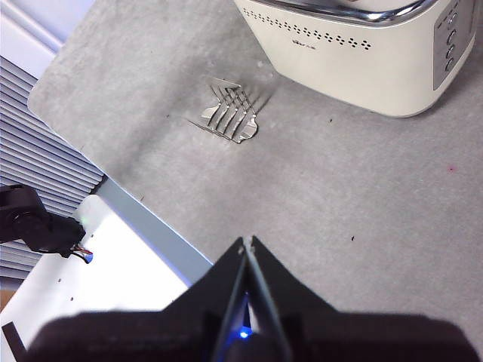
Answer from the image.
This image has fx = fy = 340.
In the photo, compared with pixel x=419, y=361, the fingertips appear higher.
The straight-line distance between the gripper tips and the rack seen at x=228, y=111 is 44.8 cm.
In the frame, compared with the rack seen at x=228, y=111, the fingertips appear lower.
